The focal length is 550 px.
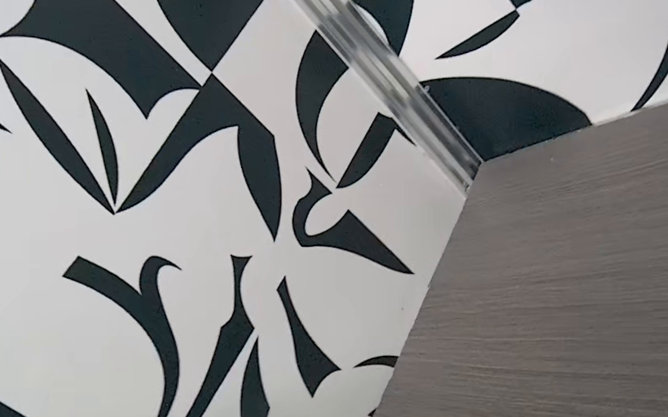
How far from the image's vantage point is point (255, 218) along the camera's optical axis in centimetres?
54.2

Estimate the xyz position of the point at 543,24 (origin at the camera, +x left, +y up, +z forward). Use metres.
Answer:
(-0.190, 0.153, 0.542)

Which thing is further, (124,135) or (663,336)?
(124,135)

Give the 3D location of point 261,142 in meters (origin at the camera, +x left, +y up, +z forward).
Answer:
(0.074, 0.060, 0.561)

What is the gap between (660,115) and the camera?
49.7 centimetres

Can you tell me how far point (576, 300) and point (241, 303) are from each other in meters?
0.290

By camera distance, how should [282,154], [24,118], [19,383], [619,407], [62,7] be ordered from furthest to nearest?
[282,154], [62,7], [24,118], [19,383], [619,407]

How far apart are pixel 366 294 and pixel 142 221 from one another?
25.6 cm

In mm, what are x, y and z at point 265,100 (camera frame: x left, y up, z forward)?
(71, 99, 571)

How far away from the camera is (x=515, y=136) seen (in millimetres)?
650

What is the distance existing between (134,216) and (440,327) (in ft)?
0.978

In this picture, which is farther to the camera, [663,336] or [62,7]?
[62,7]

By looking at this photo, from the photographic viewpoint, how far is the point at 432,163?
0.693 m

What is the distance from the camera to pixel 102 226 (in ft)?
1.498

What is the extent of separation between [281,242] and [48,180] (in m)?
0.220

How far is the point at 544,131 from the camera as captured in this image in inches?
24.62

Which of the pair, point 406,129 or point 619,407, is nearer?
point 619,407

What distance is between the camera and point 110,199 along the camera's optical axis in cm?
46.4

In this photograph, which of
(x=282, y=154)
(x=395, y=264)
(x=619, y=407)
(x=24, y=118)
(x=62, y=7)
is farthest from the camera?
(x=395, y=264)

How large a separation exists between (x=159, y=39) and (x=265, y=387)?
1.052 ft

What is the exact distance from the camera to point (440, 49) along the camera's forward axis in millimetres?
613

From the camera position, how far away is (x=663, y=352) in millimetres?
351

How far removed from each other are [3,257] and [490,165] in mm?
492
